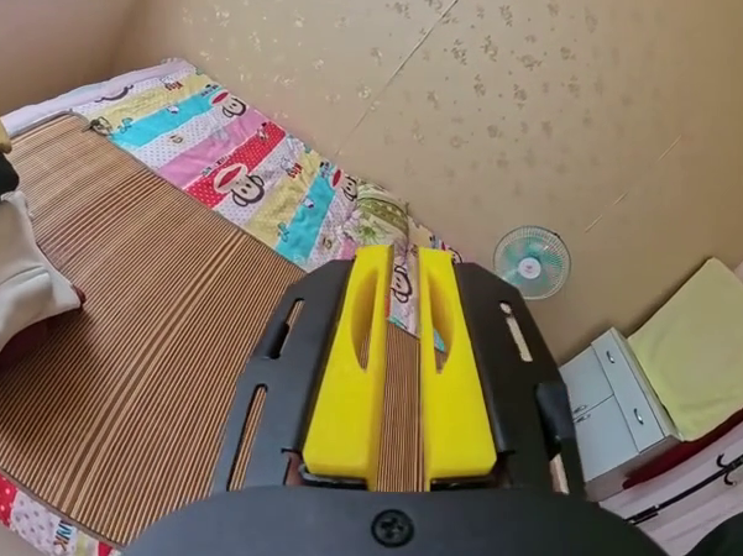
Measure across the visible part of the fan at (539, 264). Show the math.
True size ≈ 40.9 cm
Edge pixels: (506, 236), (563, 285)
Size in pixels = √((563 - 506)² + (285 - 236)²) = 75 px
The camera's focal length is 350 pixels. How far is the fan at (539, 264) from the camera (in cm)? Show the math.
Distance = focal length · true size / size in pixels = 350 · 40.9 / 75 = 190.9 cm
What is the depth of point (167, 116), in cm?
121.6
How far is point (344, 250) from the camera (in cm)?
143.4
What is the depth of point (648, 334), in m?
2.304
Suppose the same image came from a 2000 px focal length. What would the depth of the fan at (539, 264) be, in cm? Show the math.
Distance = focal length · true size / size in pixels = 2000 · 40.9 / 75 = 1090.7 cm
